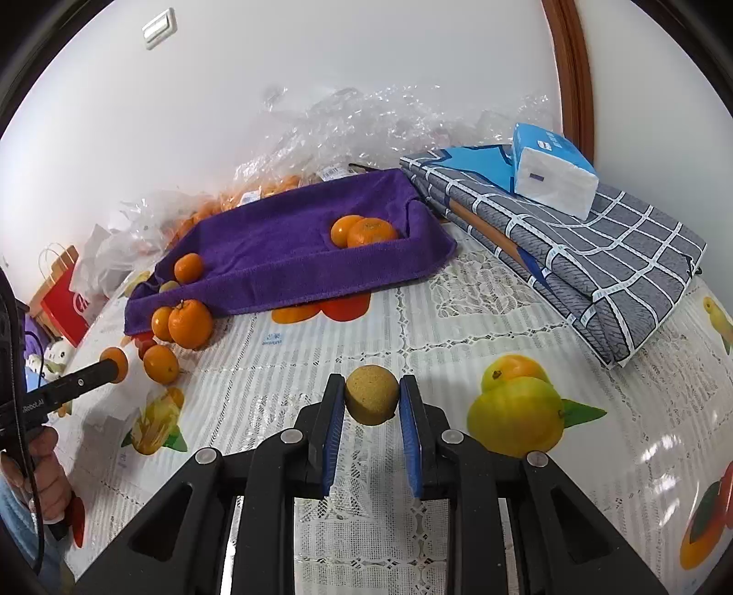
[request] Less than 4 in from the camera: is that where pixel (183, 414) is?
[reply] Nope
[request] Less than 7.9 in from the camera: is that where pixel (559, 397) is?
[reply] Yep
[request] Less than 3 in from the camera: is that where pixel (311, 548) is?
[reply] Nope
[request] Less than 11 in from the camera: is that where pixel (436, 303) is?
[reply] Yep
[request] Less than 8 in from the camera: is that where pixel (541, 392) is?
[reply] Yep
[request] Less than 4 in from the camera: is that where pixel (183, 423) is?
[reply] Nope
